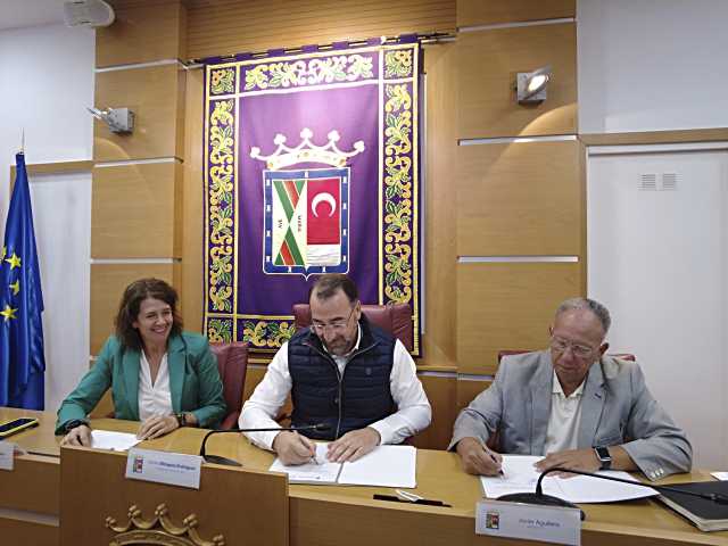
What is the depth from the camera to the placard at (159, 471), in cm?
108.8
